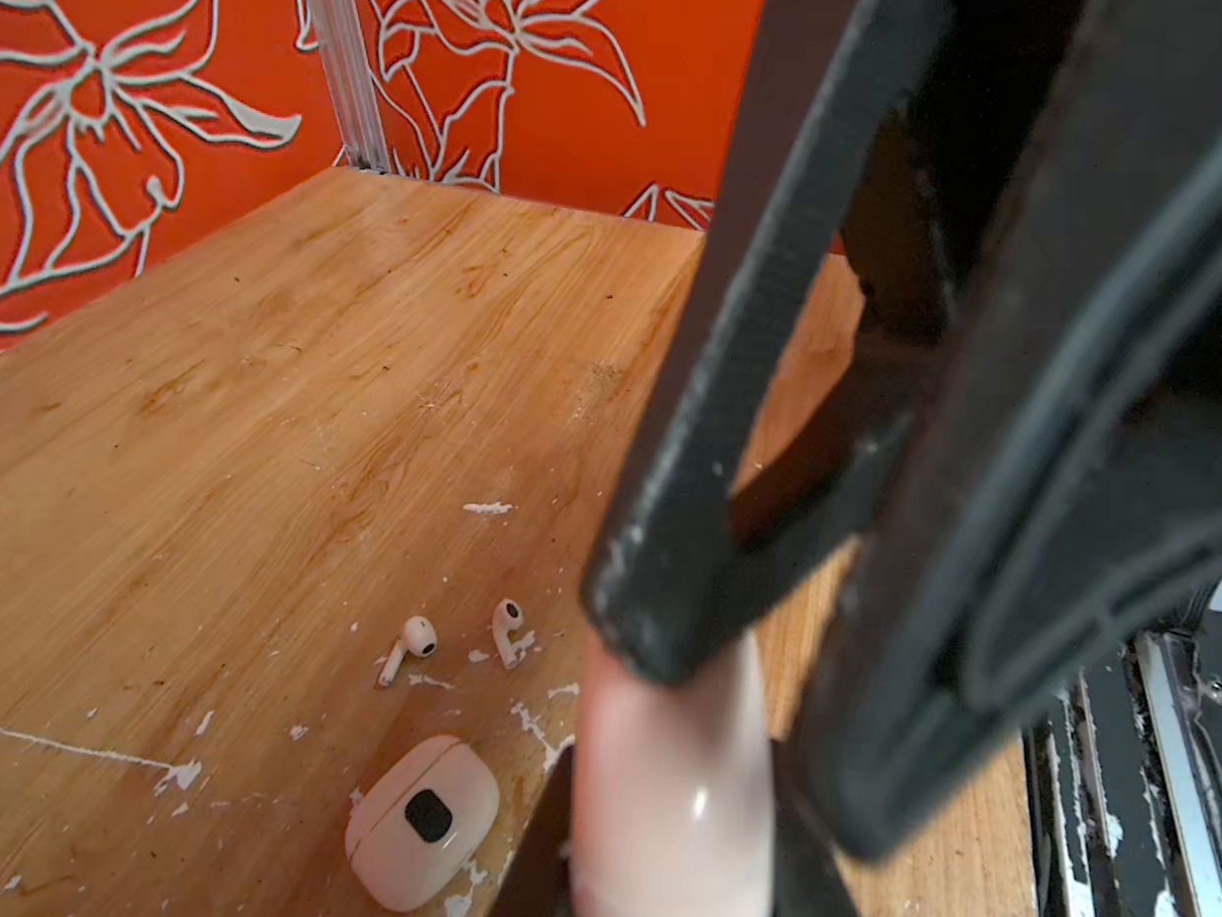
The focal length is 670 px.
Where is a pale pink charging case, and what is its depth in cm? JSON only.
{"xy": [427, 812], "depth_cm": 26.5}
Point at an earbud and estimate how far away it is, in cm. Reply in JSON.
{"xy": [414, 643], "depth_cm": 32.2}
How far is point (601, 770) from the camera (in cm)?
7.6
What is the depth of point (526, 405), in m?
0.47
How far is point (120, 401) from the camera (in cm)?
45.9
